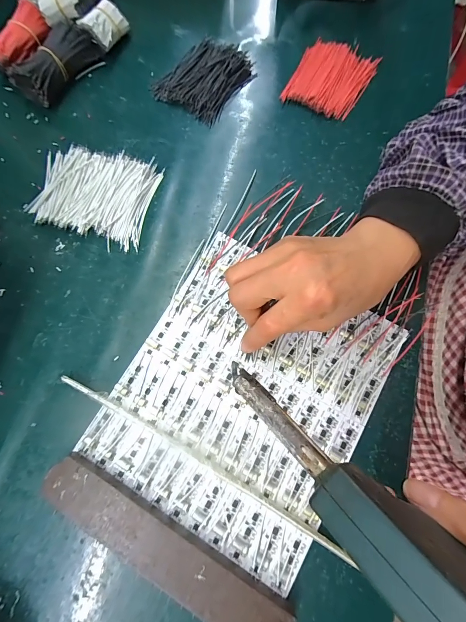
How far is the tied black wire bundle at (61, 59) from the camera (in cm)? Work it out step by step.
Endpoints: (23, 94), (91, 34)
Physical span ~ 10.0 cm
Apparent span = sqrt((91 - 23)**2 + (94 - 34)**2) = 91 px
Focal length ~ 310 px
Depth = focal length * physical span / apparent span = 310 * 10.0 / 91 = 34.1 cm
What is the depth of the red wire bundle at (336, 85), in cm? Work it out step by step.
Endpoints: (297, 66), (362, 93)
Physical span ~ 8.0 cm
Apparent span = sqrt((362 - 297)**2 + (93 - 66)**2) = 70 px
Depth = focal length * physical span / apparent span = 310 * 8.0 / 70 = 35.4 cm
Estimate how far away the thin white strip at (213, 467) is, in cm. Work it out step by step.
Endpoints: (64, 375), (350, 557)
Physical span ~ 27.0 cm
Apparent span = sqrt((350 - 64)**2 + (557 - 375)**2) = 339 px
Depth = focal length * physical span / apparent span = 310 * 27.0 / 339 = 24.7 cm
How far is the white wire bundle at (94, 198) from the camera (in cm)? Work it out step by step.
Endpoints: (25, 206), (139, 243)
Physical span ~ 12.3 cm
Apparent span = sqrt((139 - 25)**2 + (243 - 206)**2) = 120 px
Depth = focal length * physical span / apparent span = 310 * 12.3 / 120 = 31.8 cm
